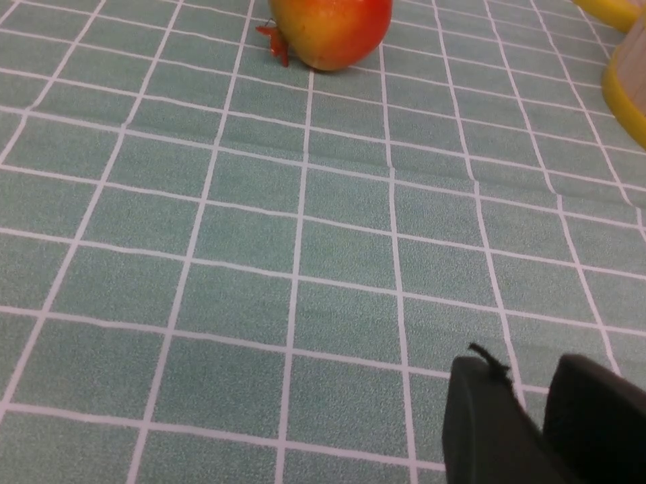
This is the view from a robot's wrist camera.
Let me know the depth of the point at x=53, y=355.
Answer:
approx. 8.5 inches
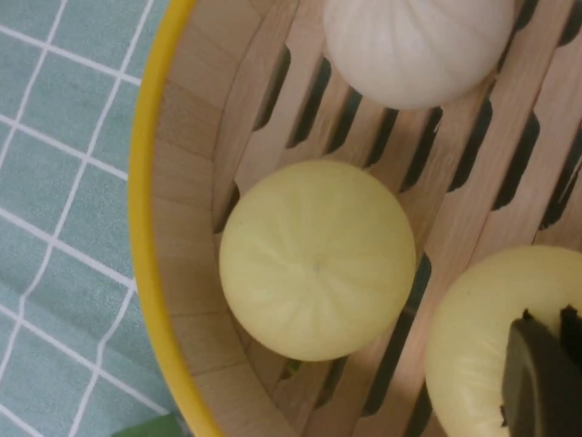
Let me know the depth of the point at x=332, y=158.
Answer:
approx. 7.1 inches
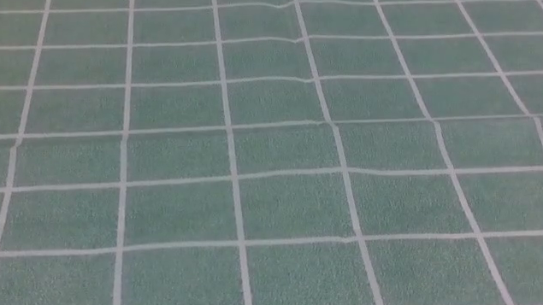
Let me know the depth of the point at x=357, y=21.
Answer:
approx. 17.5 inches
